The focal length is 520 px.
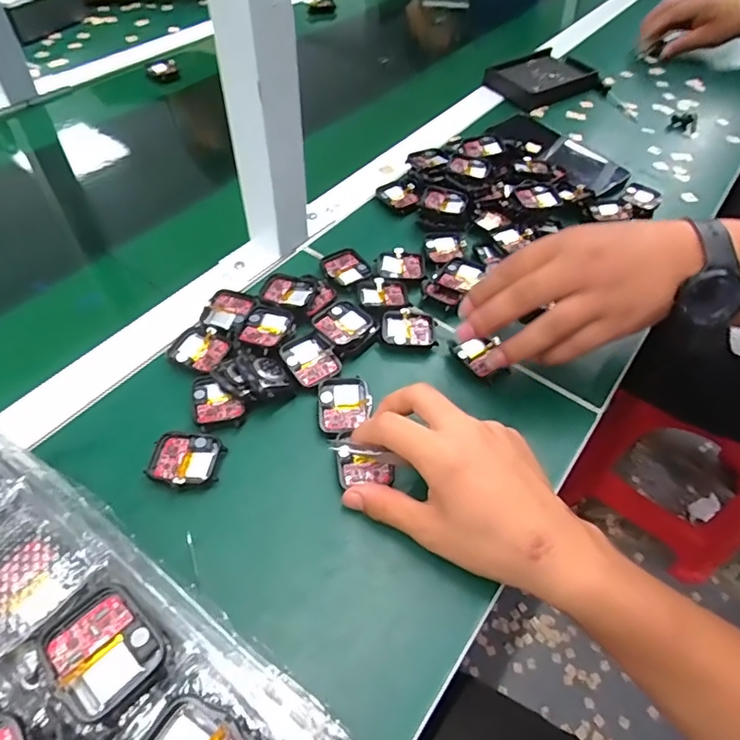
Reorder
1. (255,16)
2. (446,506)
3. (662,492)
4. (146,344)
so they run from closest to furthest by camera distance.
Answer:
(446,506), (255,16), (146,344), (662,492)

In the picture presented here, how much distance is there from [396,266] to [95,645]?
35.5 cm

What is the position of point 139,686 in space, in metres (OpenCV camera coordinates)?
(-0.092, 0.126, 0.208)

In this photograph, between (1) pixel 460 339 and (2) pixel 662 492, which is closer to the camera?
(1) pixel 460 339

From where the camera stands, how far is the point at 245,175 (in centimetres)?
43.2

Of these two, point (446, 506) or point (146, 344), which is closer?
point (446, 506)

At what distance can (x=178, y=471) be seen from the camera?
0.340 metres

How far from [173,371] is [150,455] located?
2.68 inches

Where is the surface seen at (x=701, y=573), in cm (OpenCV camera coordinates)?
(68.1, 41.7, 106.8)

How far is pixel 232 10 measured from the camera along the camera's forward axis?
1.082 feet

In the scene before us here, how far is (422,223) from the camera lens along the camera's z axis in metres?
0.513

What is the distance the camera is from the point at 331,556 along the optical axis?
1.041ft

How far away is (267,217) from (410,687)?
36.1 cm

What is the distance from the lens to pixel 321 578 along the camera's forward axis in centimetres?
31.0

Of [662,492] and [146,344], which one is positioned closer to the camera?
[146,344]

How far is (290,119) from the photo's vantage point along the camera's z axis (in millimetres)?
397

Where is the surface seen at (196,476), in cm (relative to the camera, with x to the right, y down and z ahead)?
(-11.2, 6.9, 33.8)

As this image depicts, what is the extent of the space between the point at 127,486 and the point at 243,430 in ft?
0.264

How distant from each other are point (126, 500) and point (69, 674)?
0.133 metres

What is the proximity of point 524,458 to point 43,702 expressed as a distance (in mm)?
259

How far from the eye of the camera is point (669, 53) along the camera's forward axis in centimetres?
75.1

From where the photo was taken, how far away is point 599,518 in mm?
1135

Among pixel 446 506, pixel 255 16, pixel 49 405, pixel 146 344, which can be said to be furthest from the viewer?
pixel 146 344
